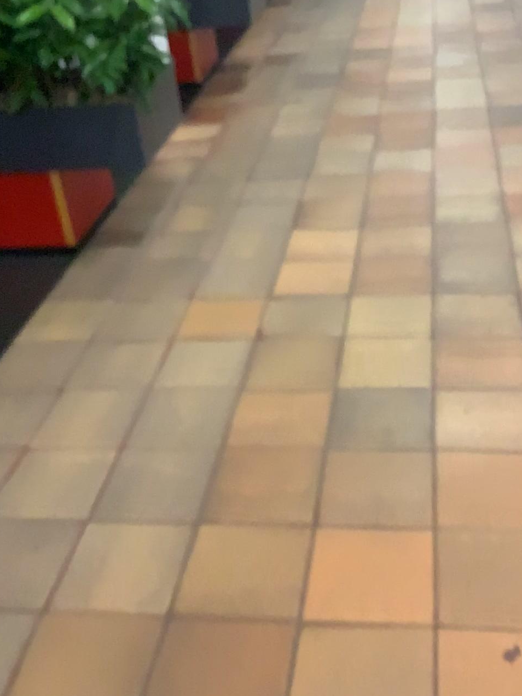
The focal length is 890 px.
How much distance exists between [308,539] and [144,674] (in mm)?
427

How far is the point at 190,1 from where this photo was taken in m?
4.52

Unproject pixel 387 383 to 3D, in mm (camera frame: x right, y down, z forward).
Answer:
(326, 93, 2296)

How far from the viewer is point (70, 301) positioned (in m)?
2.88

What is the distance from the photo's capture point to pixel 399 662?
158cm

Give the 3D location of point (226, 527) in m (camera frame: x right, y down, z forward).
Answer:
(-0.07, 0.38, 1.93)

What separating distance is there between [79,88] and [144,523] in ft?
4.77

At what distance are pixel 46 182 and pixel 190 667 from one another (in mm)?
1878

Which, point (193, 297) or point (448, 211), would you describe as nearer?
point (193, 297)

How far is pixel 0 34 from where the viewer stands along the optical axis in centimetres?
267

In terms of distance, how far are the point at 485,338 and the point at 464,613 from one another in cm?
95

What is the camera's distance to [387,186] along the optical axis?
342 cm

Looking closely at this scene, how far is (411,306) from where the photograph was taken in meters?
2.61

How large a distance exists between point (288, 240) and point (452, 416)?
45.7 inches

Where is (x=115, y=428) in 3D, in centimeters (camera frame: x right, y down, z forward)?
(-37, 20, 228)

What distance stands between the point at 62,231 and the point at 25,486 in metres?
1.24

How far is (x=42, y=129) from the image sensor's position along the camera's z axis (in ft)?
9.51

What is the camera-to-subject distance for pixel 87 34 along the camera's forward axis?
2.74 meters

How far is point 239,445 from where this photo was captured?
2168mm
